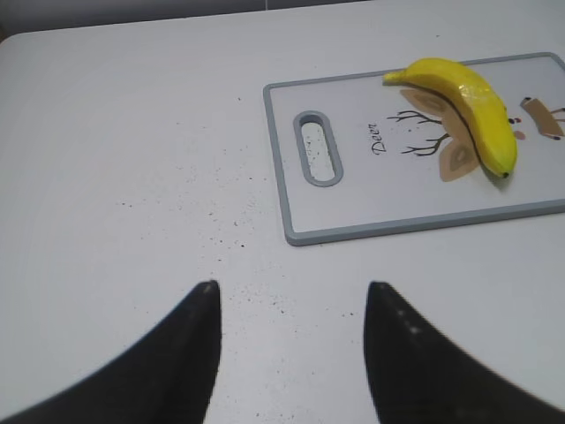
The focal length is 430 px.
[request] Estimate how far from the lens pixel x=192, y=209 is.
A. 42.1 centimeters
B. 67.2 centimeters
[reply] A
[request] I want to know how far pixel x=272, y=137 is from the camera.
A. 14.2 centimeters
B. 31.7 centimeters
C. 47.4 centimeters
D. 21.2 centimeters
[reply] C
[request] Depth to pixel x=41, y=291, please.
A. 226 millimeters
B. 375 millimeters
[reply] B
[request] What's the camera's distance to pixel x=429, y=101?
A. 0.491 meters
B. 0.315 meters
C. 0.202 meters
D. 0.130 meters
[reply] A
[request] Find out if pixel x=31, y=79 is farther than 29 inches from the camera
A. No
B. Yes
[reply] A
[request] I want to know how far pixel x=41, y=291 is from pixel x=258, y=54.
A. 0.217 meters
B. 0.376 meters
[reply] B
